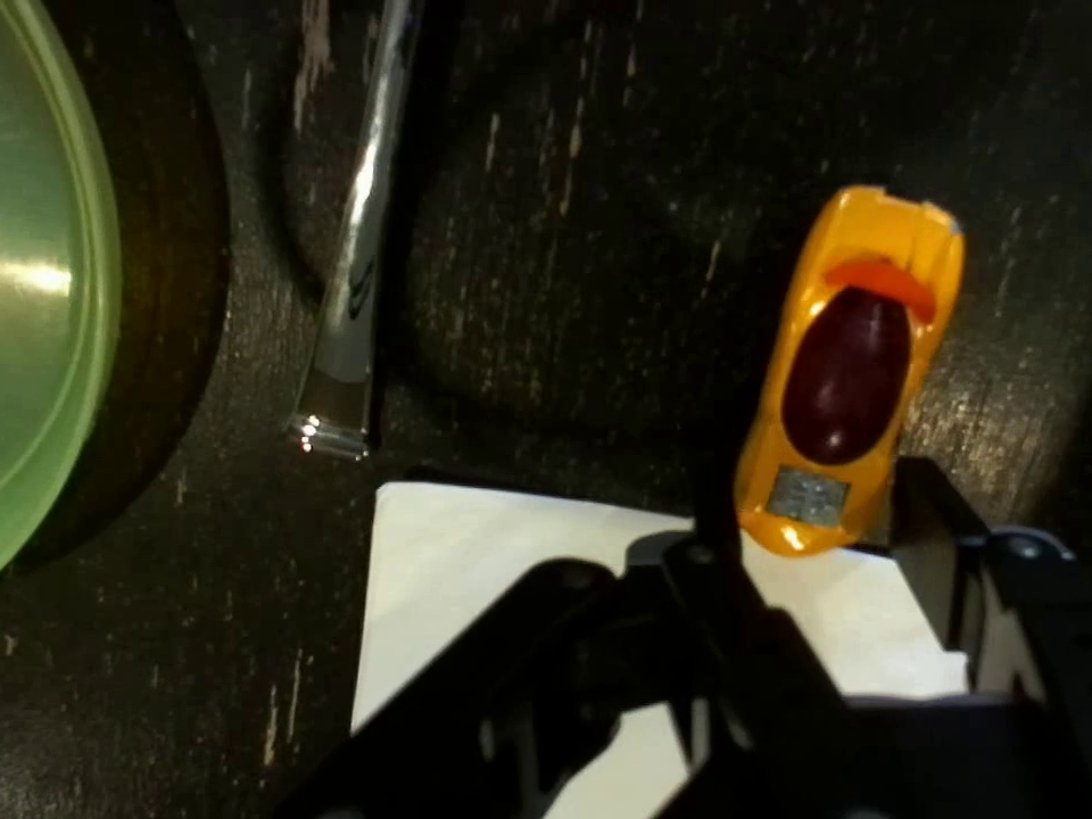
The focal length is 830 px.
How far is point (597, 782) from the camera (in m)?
0.203
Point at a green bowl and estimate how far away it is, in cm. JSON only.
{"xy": [11, 319], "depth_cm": 16.4}
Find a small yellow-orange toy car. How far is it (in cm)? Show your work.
Position in the image: (846, 375)
Opposite edges: (790, 555), (902, 199)
Apparent span = sqrt((902 - 790)^2 + (555 - 199)^2) = 373 px
Physical span: about 6.6 cm
Distance from the camera = focal length * physical span / apparent span = 830 * 6.6 / 373 = 14.7 cm
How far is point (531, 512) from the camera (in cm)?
18.0
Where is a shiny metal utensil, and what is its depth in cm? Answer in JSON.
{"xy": [348, 297], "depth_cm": 16.3}
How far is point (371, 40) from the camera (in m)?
0.153
